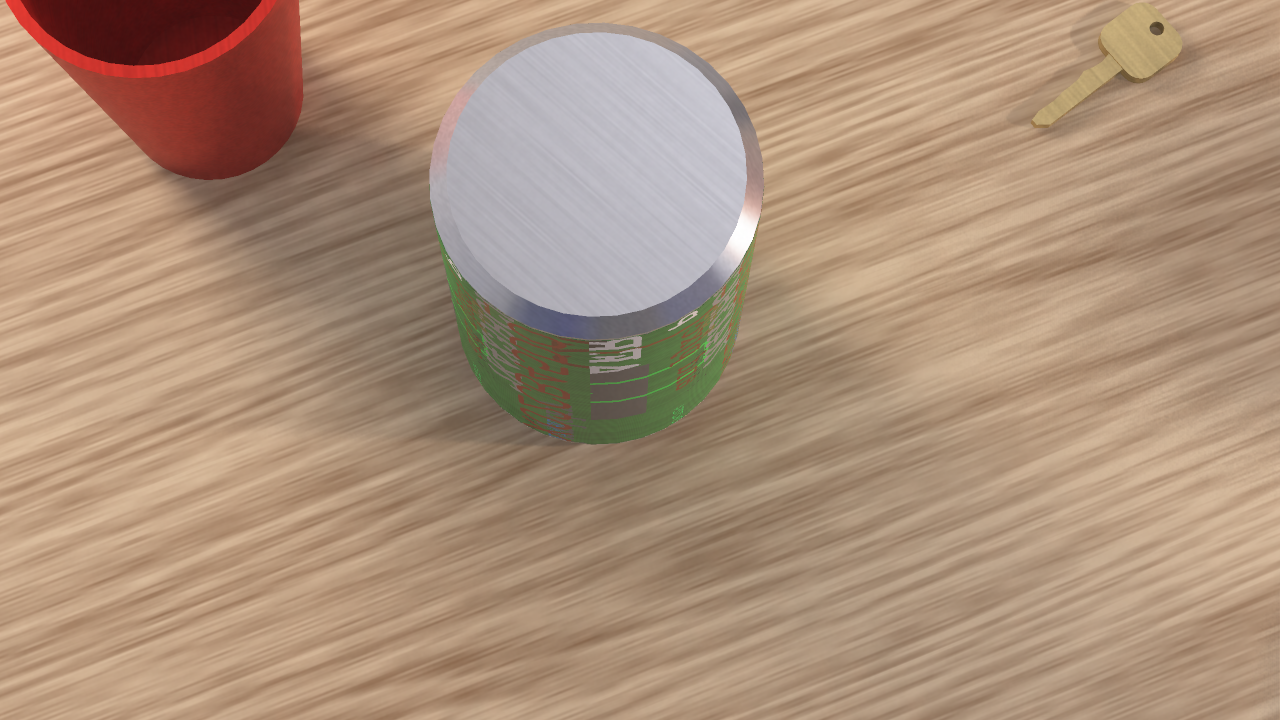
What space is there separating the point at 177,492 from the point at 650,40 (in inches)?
7.14

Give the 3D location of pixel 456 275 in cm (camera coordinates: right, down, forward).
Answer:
(-4.1, -1.9, 53.3)

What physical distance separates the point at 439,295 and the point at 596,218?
11.9 cm

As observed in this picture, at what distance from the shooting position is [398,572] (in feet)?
2.016

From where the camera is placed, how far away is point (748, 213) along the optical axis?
0.526 metres

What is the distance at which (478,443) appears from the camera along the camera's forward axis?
0.623 m

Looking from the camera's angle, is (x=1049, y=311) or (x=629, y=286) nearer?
(x=629, y=286)

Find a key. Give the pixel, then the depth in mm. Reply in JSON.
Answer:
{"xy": [1122, 56], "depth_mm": 650}

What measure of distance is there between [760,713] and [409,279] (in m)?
0.146

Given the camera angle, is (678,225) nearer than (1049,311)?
Yes

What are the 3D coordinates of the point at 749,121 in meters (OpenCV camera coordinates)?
(0.024, -0.053, 0.534)

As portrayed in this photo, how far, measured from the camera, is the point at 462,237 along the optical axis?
0.523 metres

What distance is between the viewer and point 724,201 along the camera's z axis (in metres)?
0.525

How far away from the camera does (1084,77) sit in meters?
0.649

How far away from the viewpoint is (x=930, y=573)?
2.022 ft

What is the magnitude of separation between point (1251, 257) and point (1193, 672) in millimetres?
113

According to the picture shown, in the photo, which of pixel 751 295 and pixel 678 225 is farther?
pixel 751 295

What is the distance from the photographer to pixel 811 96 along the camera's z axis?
65.0 cm
